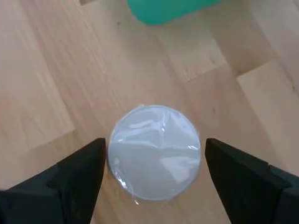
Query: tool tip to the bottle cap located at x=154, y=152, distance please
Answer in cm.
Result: 1.5 cm
